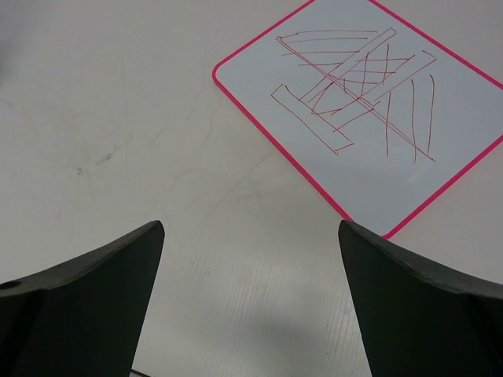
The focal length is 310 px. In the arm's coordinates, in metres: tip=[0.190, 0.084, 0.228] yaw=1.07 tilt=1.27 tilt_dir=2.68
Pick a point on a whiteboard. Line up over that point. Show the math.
Whiteboard: pixel (380, 114)
Going straight down, the gripper lands at: (275, 278)
Gap right in the picture ≈ 0.146 m
Gap up in the picture ≈ 0.209 m
Picture right, in the arm's axes = (cos(yaw), sin(yaw)) = (cos(1.07), sin(1.07)) = (0.480, 0.877)
Picture up, in the arm's axes = (-sin(yaw), cos(yaw)) = (-0.877, 0.480)
Move = gap right × picture right + gap up × picture up = 0.146 × (0.480, 0.877) + 0.209 × (-0.877, 0.480) = (-0.113, 0.228) m
New position = tip + move = (0.190, 0.084) + (-0.113, 0.228) = (0.077, 0.312) m
Distance to move = √((-0.113)² + 0.228²) = 0.254 m
Lined up before moving (within 0.02 m)? 0.254 ≥ 0.02, so no
